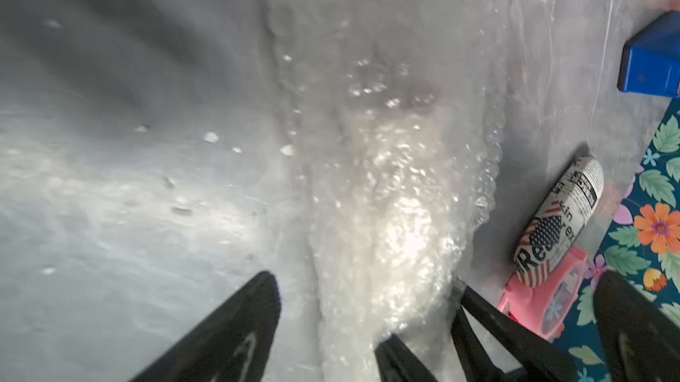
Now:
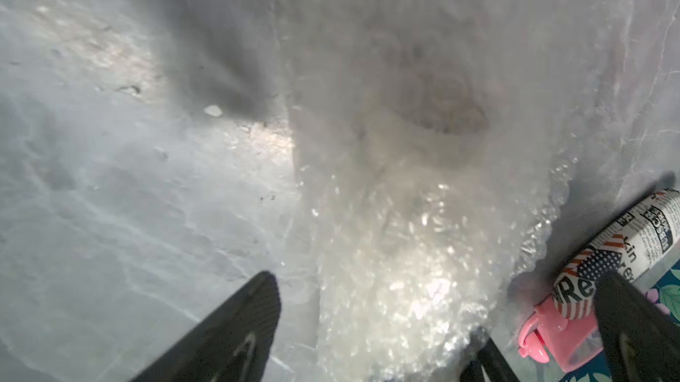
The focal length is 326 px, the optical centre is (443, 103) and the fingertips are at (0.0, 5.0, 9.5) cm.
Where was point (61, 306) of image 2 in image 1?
[69, 357]
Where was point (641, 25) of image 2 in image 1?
[531, 27]
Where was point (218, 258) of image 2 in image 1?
[217, 280]
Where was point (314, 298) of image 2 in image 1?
[308, 309]
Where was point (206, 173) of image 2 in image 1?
[206, 196]
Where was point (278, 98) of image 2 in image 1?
[265, 120]
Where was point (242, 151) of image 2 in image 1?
[236, 171]
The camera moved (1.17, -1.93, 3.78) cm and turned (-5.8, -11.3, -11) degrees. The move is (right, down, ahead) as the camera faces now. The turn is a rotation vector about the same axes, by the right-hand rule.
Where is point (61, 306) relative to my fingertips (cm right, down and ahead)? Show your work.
Match in image 1: (69, 357)
Lens distortion: small
Corrected for the turn = (69, 357) rotated by (5.8, 11.3, 11) degrees = (178, 218)
Parallax in x = 178 - 61 = 117 px
Pixels from centre = 178 - 443 = -265 px
Depth = (focal length · move right - pixels from centre · move ahead) / parallax = (326 · 1.17 - (-265) · 3.78) / 117 = (381.42 - (-1001.7)) / 117 = 1383.12 / 117 = 11.8 cm
Right of the camera ≈ -13.9 cm
Down from the camera ≈ 6.9 cm
From the fingertips = (right, down, depth) - fingertips = (-13.9, 6.9, 11.8) - (0.0, 5.0, 9.5) = (-13.9, 1.9, 2.3) cm
Between the fingers? no
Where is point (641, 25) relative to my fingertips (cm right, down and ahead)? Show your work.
Match in image 1: (531, 27)
Lens distortion: small, but non-square pixels can throw off triangulation
Estimated depth ≈ 19.5 cm
Right of the camera ≈ 11.9 cm
Down from the camera ≈ -4.4 cm
From the fingertips = (right, down, depth) - fingertips = (11.9, -4.4, 19.5) - (0.0, 5.0, 9.5) = (11.9, -9.4, 10.0) cm
Between the fingers? no
